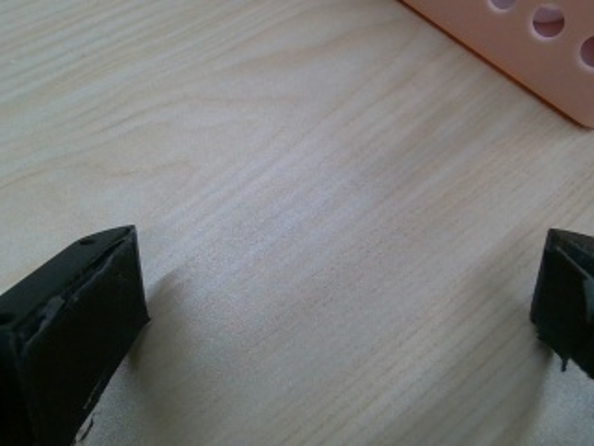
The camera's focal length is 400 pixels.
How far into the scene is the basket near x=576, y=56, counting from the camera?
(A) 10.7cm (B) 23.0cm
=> (A) 10.7cm
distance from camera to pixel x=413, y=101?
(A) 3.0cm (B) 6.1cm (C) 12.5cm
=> (C) 12.5cm
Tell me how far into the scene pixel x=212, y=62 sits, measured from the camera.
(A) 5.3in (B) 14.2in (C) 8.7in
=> (A) 5.3in
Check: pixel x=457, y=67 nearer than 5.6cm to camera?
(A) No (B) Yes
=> (A) No
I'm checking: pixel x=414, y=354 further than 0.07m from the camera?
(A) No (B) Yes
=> (B) Yes
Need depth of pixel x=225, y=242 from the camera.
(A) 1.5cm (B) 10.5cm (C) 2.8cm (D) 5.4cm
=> (B) 10.5cm
